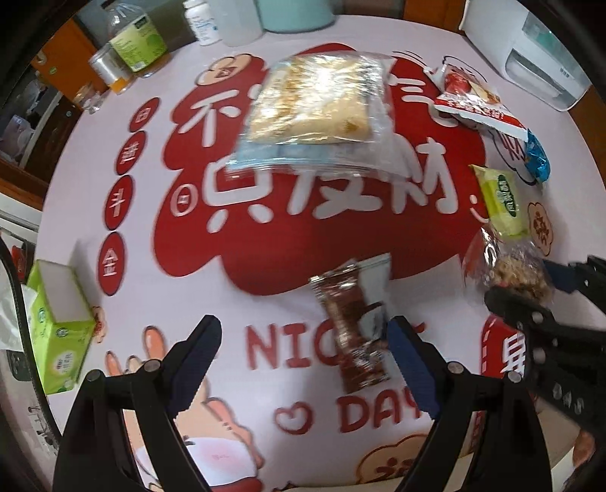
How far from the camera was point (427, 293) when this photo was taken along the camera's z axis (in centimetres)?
14.4

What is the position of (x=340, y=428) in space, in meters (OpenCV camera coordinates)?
(0.028, 0.123, 0.132)

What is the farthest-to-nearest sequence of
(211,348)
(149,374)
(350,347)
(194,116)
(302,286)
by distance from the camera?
(194,116), (302,286), (350,347), (211,348), (149,374)

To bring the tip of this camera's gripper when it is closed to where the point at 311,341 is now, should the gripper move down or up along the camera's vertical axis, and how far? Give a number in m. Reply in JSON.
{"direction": "down", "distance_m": 0.021}

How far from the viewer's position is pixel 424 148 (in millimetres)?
164

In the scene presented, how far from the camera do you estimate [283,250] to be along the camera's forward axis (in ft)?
0.52

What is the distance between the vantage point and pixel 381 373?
132mm

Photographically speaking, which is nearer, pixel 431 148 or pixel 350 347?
pixel 350 347

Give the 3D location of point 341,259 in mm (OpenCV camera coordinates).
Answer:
(26, 2, 154)

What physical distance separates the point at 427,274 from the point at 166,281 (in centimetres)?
19.8

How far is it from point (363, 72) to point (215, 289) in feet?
0.69

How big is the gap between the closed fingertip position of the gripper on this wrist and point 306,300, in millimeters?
22

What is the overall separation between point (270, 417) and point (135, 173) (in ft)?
0.86

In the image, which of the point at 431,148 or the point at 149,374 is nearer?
the point at 149,374

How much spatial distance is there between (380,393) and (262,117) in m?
0.22

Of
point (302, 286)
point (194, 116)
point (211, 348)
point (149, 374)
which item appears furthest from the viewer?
point (194, 116)

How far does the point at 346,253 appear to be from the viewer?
15.5 centimetres

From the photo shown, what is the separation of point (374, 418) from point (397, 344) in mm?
81

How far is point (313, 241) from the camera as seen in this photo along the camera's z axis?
0.16m

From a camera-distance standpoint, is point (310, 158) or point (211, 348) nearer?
point (211, 348)

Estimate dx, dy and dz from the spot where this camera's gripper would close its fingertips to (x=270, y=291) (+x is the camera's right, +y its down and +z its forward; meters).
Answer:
(-0.021, -0.011, 0.024)

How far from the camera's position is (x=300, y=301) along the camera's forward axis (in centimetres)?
15.2

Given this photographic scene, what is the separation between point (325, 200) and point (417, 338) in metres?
0.11

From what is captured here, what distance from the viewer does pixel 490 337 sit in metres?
0.13

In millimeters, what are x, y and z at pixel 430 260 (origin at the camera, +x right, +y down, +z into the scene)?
(92, 3, 147)

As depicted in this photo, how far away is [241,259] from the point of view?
161 millimetres

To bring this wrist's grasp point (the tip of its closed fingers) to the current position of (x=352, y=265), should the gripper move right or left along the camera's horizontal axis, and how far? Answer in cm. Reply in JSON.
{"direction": "right", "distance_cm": 3.3}
